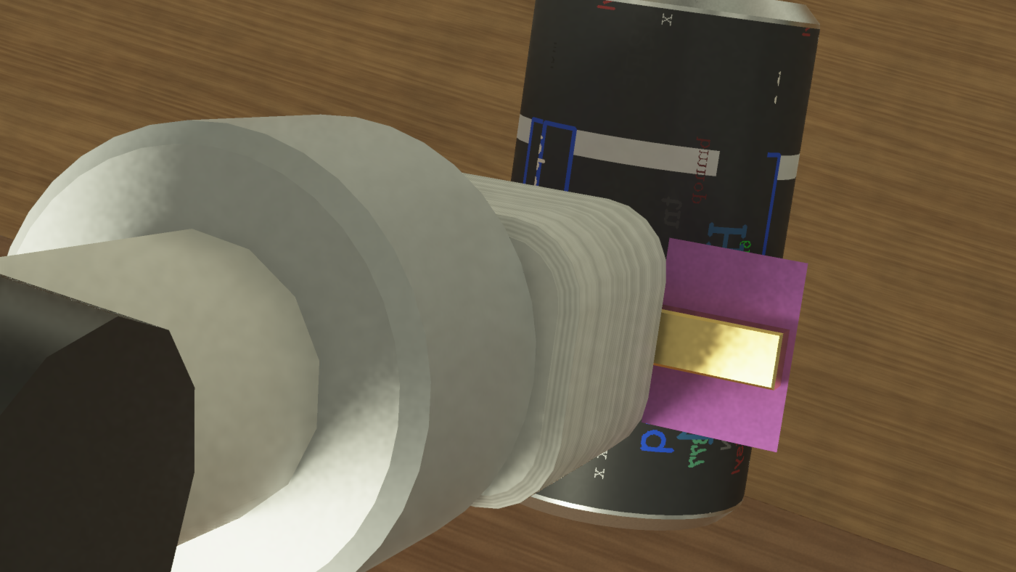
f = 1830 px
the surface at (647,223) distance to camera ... 0.31 metres
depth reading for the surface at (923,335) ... 1.77 metres
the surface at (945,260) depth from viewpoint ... 1.84 metres
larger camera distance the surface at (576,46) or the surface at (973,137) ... The surface at (973,137)
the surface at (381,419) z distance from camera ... 0.23 metres
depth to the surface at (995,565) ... 1.58 metres
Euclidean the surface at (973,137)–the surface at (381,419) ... 1.83 metres
